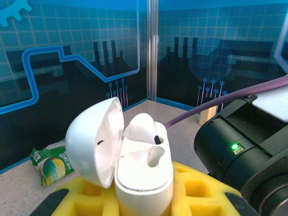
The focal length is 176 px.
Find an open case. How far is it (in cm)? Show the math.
Location: (144, 177)
Endpoints: (79, 115), (172, 191)
Apparent size = √((172 − 79)² + (191 − 115)²) = 120 px
Real size ≈ 4.1 cm
Distance = focal length × real size ÷ apparent size = 176 × 4.1 ÷ 120 = 6.0 cm
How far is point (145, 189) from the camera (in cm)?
5.1
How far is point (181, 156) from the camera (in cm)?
50.6
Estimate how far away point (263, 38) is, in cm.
58.5
